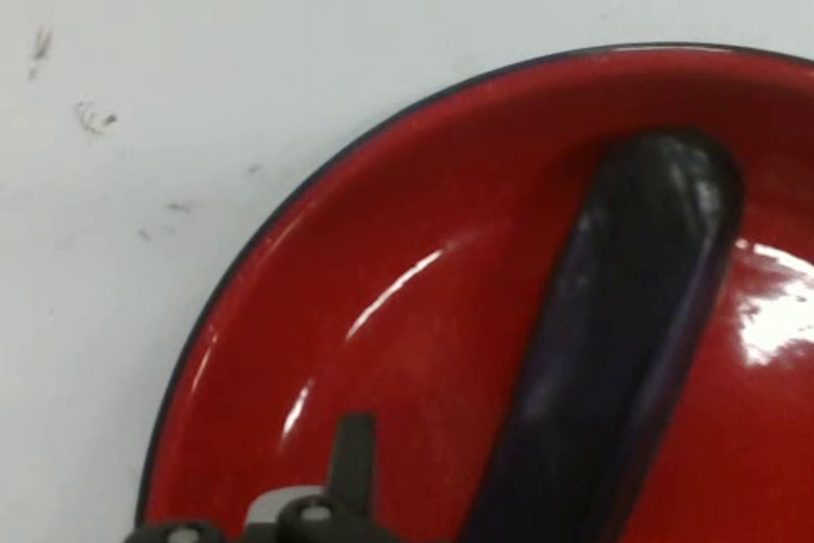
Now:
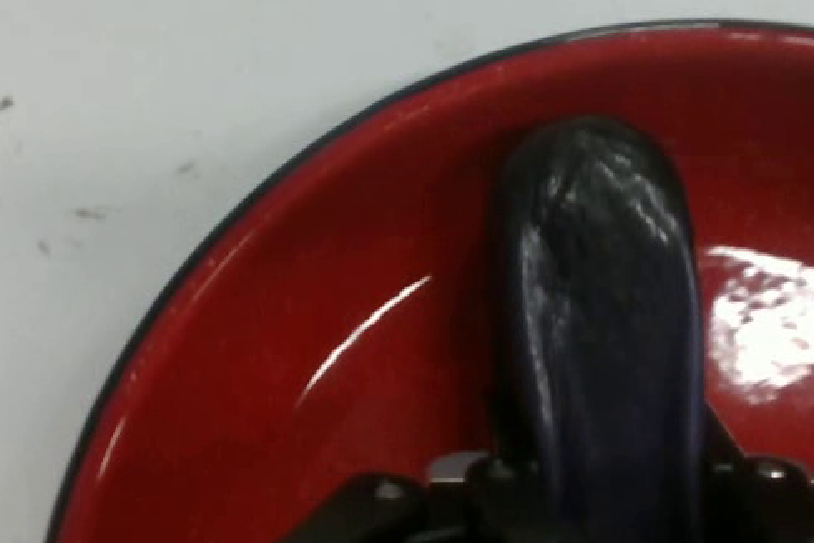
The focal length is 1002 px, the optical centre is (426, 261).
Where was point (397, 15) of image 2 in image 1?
[422, 38]
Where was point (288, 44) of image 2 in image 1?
[333, 64]
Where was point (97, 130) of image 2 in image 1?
[182, 139]
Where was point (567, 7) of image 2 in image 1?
[562, 27]
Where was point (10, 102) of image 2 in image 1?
[114, 118]
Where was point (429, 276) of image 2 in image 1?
[447, 252]
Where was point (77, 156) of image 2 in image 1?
[167, 161]
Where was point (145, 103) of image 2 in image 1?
[220, 117]
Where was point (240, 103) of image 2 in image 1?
[295, 115]
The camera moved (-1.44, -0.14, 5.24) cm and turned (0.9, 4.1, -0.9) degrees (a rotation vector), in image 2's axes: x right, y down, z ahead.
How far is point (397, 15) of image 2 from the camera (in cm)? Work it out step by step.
Match in image 1: (422, 38)
Lens distortion: small
With the camera's turn undone = (422, 38) rotated by (-0.9, -4.1, 0.9) degrees = (354, 53)
Disparity in x = 354 − 397 = -43 px
Pixels from centre = 354 − 426 = -72 px
Depth = (focal length × move right − pixels from centre × move ahead) / disparity = (1002 × (-1.44) − (-72) × 5.24) / (-43) = (-1442.88 − (-377.28)) / (-43) = -1065.6 / (-43) = 24.8 cm
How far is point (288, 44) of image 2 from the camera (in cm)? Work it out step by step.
Match in image 1: (333, 64)
Lens distortion: small
With the camera's turn undone = (333, 64) rotated by (-0.9, -4.1, 0.9) degrees = (263, 77)
Disparity in y = 77 − 44 = 33 px
Pixels from centre = 77 − 261 = -184 px
Depth = (focal length × move down − pixels from centre × move ahead) / disparity = (1002 × (-0.14) − (-184) × 5.24) / 33 = (-140.28 − (-964.16)) / 33 = 823.88 / 33 = 25.0 cm
